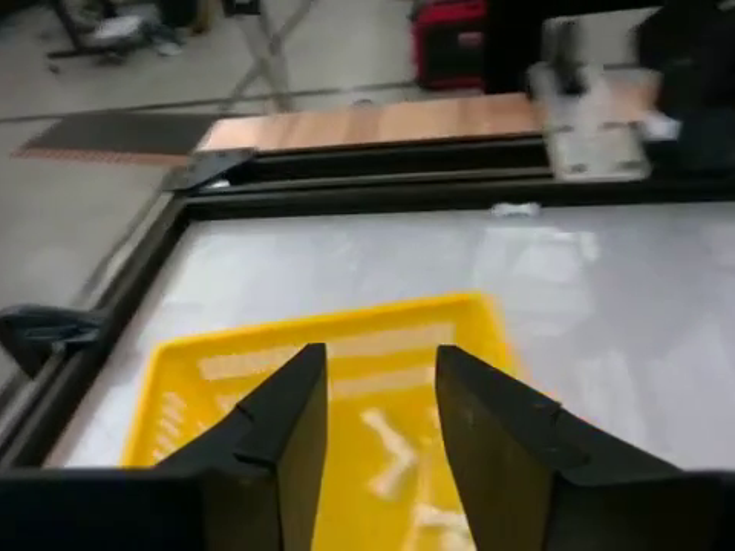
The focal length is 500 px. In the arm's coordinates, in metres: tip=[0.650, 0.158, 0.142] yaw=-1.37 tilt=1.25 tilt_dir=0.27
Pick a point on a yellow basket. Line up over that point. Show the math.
Yellow basket: at (196, 383)
Going straight down, the gripper lands: below the image
Gap right in the image ≈ -0.096 m
Gap up in the image ≈ 0.079 m
Image right, in the arm's axes = (cos(yaw), sin(yaw)) = (cos(-1.37), sin(-1.37)) = (0.199, -0.980)
Image up, in the arm's axes = (-sin(yaw), cos(yaw)) = (0.980, 0.199)
Move = gap right * image right + gap up * image up = -0.096 * (0.199, -0.980) + 0.079 * (0.980, 0.199) = (0.058, 0.110) m
Goal = tip + move = (0.650, 0.158) + (0.058, 0.110) = (0.708, 0.268) m
Length of the move = sqrt(0.058^2 + 0.110^2) = 0.124 m
Lined up to begin with (within 0.02 m)? 0.124 >= 0.02, so no
